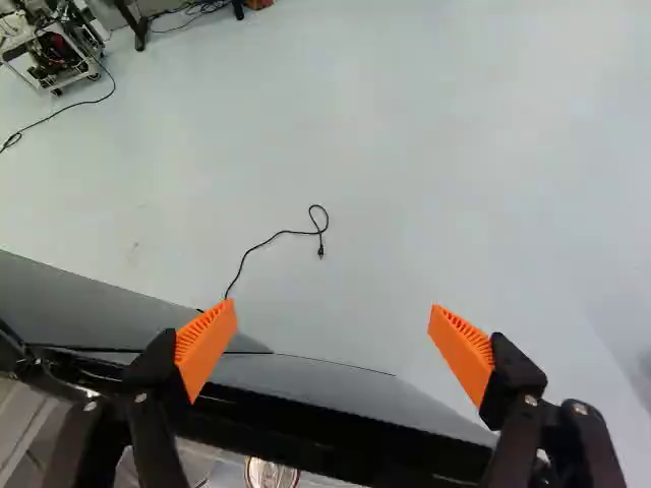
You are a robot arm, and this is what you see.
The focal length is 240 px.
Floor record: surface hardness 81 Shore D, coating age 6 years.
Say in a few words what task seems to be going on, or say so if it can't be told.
Unclear; the gripper is open and holding nothing
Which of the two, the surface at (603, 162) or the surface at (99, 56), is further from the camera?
The surface at (99, 56)
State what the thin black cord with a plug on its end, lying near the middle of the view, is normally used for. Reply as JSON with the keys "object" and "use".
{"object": "black cord", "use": "carrying electrical power to a device"}
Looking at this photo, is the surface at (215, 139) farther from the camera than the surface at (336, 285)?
Yes
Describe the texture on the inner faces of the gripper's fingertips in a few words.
Parallel ridges
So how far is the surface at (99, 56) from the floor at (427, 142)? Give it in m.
2.78 metres
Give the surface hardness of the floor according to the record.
81 Shore D
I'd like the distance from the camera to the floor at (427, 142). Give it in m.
1.32 metres
